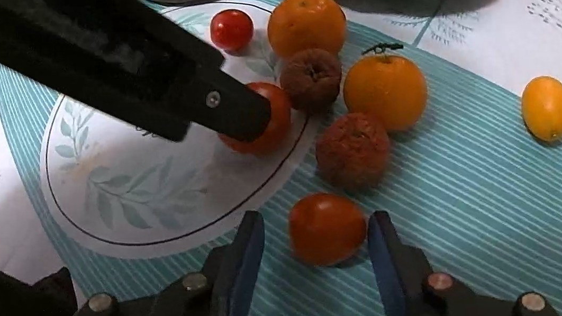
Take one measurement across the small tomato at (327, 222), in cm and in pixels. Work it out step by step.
Actual span ~ 2.8 cm
Endpoints: (327, 192), (327, 266)
Span in pixels = 266 - 192 = 74 px
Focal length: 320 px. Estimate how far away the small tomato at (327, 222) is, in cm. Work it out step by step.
Distance from the camera = focal length * actual span / span in pixels = 320 * 2.8 / 74 = 12.1 cm
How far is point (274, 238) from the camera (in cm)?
13.2
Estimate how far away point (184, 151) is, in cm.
15.9
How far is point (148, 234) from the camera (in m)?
0.134
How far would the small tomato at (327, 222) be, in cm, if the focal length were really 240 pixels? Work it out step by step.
Distance from the camera = focal length * actual span / span in pixels = 240 * 2.8 / 74 = 9.1 cm
